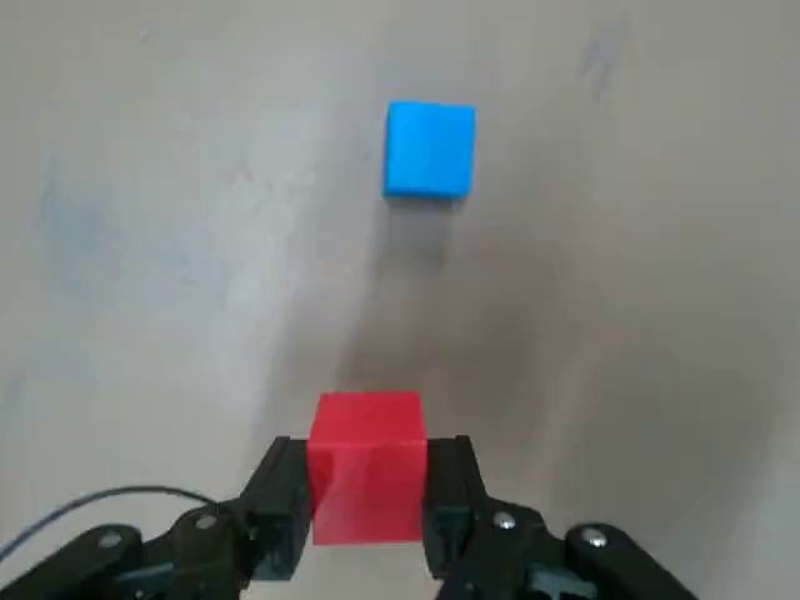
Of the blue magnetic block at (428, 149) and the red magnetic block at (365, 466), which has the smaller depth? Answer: The red magnetic block
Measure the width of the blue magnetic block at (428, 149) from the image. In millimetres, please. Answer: ~37 millimetres
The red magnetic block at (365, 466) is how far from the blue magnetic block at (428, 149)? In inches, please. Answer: ~5.0 inches
